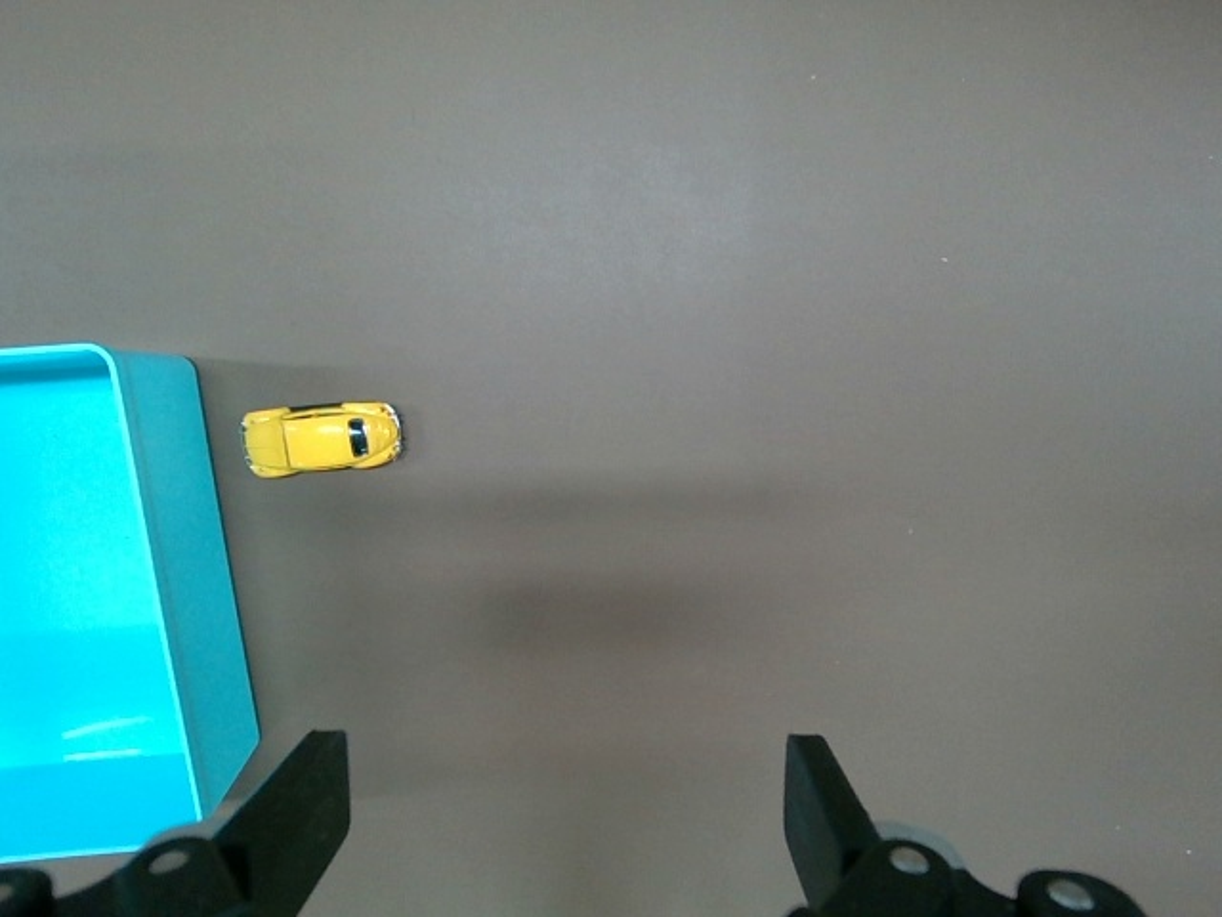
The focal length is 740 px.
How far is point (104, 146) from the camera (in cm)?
49.1
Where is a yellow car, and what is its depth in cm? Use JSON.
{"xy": [354, 434], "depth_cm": 50.2}
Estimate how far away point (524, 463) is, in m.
0.534
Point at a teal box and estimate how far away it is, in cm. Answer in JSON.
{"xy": [128, 730], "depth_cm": 56.5}
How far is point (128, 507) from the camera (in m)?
0.535
